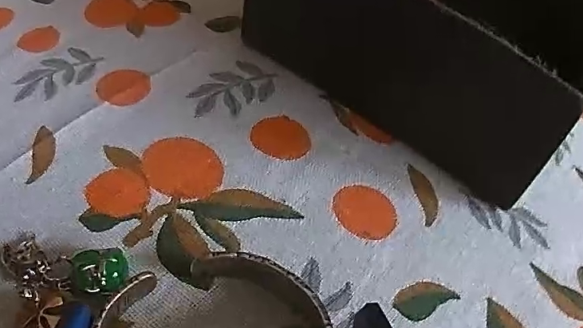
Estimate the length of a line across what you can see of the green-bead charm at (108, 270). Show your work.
Physical size ~ 1.7 cm
Edge pixels: (70, 274), (131, 269)
Apparent size = sqrt((131 - 70)**2 + (274 - 269)**2) = 61 px
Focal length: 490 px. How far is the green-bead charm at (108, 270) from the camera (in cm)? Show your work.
Depth = focal length * physical size / apparent size = 490 * 1.7 / 61 = 13.7 cm
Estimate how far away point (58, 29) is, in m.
0.201
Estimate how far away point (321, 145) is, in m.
0.167
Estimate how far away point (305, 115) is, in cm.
17.6
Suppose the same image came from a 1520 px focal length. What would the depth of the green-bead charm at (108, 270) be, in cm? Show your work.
Depth = focal length * physical size / apparent size = 1520 * 1.7 / 61 = 42.4 cm
